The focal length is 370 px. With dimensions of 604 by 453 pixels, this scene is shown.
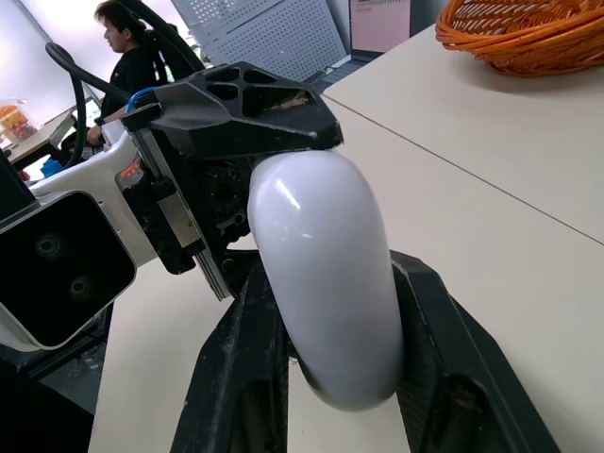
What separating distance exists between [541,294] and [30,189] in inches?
10.70

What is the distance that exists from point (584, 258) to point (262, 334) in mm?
252

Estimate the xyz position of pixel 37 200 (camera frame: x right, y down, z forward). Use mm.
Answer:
(-95, -10, 131)

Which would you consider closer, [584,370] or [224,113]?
[224,113]

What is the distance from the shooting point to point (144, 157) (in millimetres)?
127

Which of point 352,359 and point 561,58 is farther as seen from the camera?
point 561,58

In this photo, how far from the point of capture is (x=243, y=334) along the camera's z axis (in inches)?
2.46

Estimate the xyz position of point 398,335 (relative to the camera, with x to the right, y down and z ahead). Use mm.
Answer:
(17, 20, 67)

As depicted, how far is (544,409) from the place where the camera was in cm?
18.2

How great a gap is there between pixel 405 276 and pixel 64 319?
11.8cm

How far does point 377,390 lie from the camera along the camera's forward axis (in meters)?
0.07

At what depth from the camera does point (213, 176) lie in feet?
0.45

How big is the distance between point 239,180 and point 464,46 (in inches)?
14.69

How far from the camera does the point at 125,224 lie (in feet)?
0.48

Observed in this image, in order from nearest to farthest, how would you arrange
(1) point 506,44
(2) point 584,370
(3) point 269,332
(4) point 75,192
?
(3) point 269,332 → (4) point 75,192 → (2) point 584,370 → (1) point 506,44

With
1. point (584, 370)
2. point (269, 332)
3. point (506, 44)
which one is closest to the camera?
point (269, 332)

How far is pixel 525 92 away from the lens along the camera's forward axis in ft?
1.27

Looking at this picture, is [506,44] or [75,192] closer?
[75,192]

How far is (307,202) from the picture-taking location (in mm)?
61

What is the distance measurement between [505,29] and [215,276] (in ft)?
1.76

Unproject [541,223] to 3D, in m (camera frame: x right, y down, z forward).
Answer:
(0.173, -0.003, 0.265)

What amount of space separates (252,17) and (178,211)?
56.27 inches

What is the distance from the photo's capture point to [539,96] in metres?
0.37
